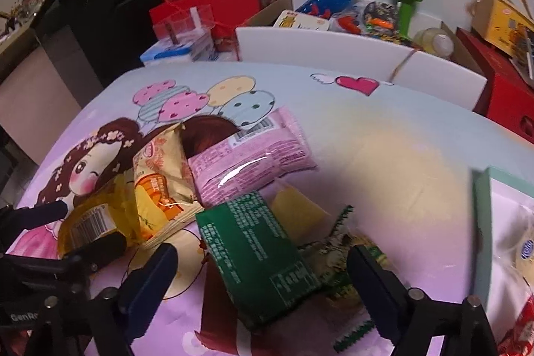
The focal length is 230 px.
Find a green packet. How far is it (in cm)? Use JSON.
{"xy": [265, 274], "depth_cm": 10.8}
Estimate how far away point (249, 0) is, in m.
0.36
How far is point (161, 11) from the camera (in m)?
0.42
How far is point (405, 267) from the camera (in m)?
0.13
